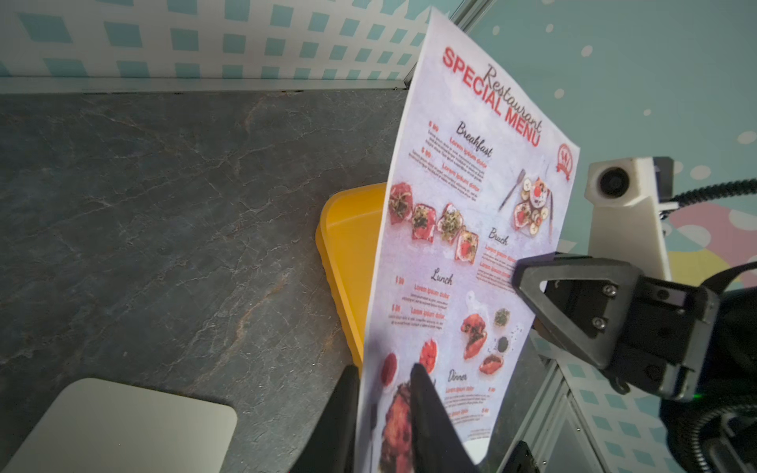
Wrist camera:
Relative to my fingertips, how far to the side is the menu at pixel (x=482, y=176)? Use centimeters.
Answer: 4.9 centimeters right
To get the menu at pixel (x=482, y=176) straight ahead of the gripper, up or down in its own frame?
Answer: up
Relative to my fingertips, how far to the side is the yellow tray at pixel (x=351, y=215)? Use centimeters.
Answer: 4.9 centimeters left
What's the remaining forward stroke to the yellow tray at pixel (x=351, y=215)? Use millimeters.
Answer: 333 millimeters
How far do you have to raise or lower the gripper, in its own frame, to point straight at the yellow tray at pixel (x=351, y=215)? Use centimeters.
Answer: 8.8 centimeters down
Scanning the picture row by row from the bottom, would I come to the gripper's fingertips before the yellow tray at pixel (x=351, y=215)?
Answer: yes
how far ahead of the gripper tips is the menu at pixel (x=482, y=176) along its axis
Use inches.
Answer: 2.5 inches
